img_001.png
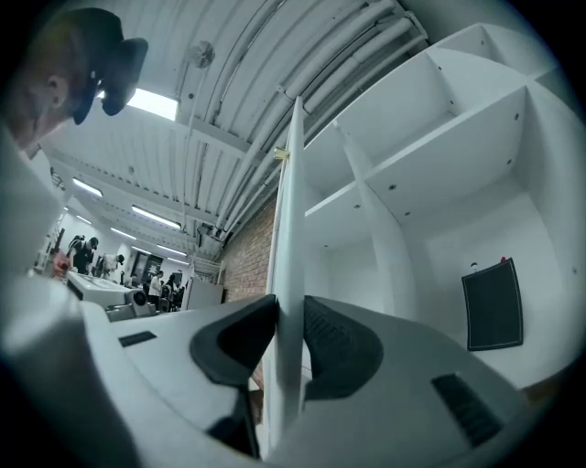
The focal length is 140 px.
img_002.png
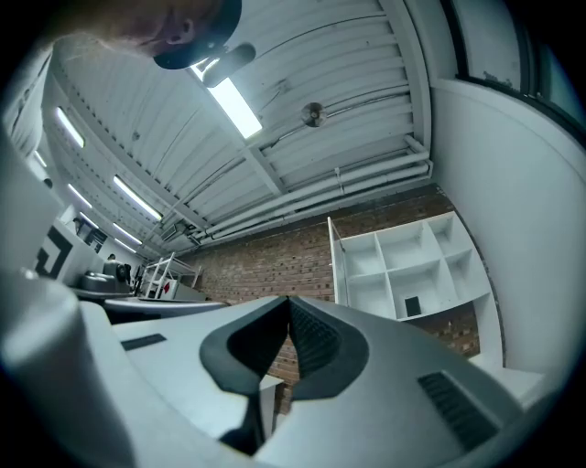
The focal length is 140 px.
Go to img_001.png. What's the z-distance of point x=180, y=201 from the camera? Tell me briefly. About 2.3 metres.
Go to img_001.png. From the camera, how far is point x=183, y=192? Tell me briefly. Approximately 2.0 metres.
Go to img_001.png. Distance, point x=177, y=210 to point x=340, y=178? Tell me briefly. ~3.1 metres
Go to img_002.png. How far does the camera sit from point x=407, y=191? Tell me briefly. The camera is 1.3 metres from point x=407, y=191.
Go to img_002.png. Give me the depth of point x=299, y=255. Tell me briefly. That's 1.6 metres.
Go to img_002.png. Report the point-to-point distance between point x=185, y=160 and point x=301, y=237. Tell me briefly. That's roughly 1.9 metres.
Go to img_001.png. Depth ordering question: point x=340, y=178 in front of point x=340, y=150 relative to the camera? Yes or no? no
